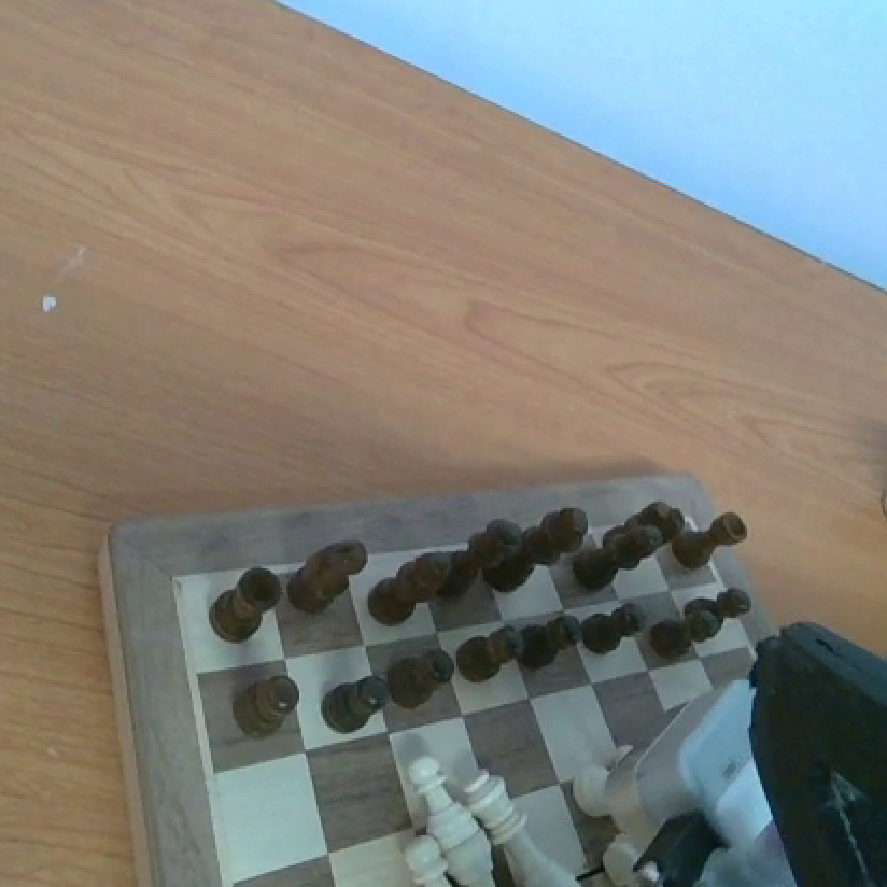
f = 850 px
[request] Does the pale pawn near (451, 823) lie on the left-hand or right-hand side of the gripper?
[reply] right
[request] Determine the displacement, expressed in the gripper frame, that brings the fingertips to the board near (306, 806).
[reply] 1.6 centimetres to the left / 16.0 centimetres down / 10.8 centimetres forward
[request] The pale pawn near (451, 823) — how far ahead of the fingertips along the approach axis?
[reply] 10.7 centimetres
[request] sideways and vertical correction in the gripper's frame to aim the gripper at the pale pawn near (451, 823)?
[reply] 2.9 centimetres to the right / 16.5 centimetres down
